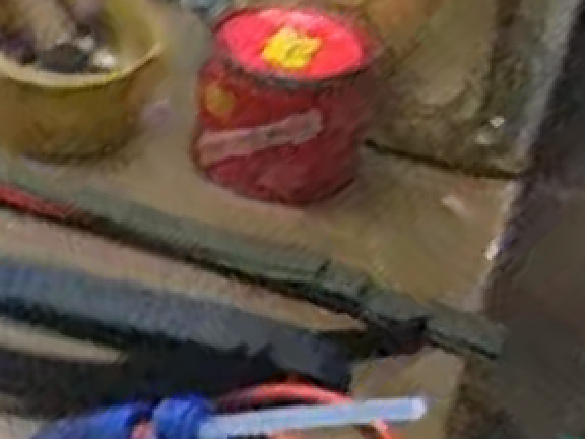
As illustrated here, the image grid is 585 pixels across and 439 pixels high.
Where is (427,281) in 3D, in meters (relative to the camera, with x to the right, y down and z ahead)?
(0.090, 0.042, 0.945)

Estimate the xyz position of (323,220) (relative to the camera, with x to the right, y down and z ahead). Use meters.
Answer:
(0.019, 0.001, 0.876)

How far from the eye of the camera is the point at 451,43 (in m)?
0.893

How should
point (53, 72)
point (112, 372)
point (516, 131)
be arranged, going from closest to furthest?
point (112, 372), point (53, 72), point (516, 131)

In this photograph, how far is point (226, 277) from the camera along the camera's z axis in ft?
2.614

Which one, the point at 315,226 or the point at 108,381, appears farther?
the point at 315,226

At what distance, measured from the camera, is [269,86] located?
830 millimetres

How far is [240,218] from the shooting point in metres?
0.891

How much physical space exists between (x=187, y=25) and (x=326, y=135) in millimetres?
247

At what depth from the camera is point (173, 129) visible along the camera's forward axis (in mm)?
947

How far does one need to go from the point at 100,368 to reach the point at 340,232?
241 millimetres

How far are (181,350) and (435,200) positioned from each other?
10.67 inches

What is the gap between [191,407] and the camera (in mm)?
552

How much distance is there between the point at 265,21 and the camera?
0.882 m

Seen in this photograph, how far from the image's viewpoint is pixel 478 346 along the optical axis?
771 mm

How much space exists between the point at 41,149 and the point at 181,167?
11.9 centimetres

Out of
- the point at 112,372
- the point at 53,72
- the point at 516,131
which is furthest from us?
the point at 516,131

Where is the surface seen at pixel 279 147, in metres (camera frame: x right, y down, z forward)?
(-0.008, -0.044, 0.846)

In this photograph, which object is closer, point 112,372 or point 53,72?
point 112,372

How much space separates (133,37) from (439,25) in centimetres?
21.7

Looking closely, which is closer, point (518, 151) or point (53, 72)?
point (53, 72)

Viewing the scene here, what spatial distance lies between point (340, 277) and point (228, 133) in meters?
0.129

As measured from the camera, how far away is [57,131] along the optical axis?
0.856 m
